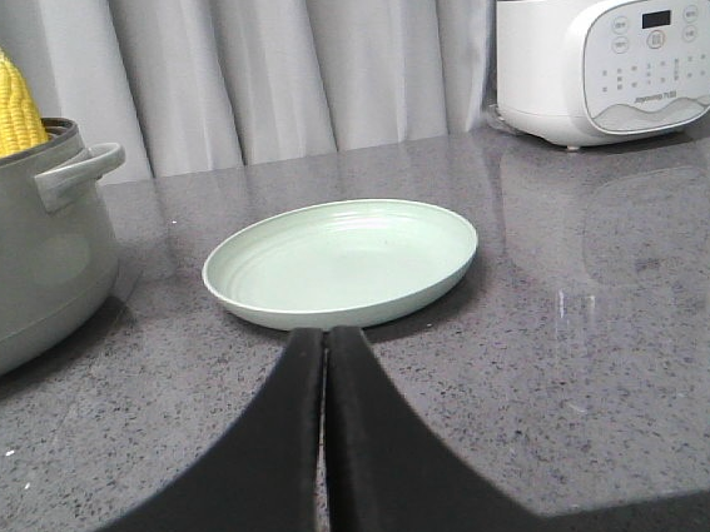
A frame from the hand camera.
- Find x, y, z, in meters, such that the corn cob is at the fingertip point plus (x, y, z) along the camera axes x right, y down, z forward.
= -0.230, -0.103, 0.329
